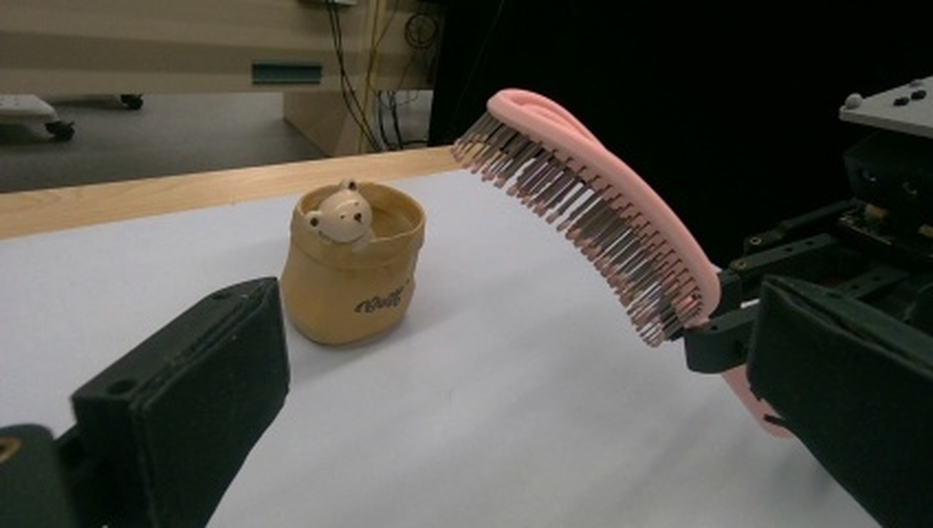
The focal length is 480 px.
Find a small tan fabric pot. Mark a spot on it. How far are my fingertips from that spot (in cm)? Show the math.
Where the fingertips would meet: pixel (510, 291), depth ≈ 11.2 cm
Small tan fabric pot: pixel (353, 265), depth ≈ 26.1 cm
Forward = object depth − fingertip depth = 26.1 − 11.2 = 14.9 cm
Right of the fingertips ≈ -7.2 cm
Down from the fingertips ≈ -0.6 cm
Total distance = √(forward² + right² + down²) = √(14.9² + (-7.2)² + (-0.6)²) = 16.6 cm
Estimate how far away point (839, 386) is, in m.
0.070
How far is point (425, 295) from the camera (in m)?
0.358
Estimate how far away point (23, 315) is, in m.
0.260
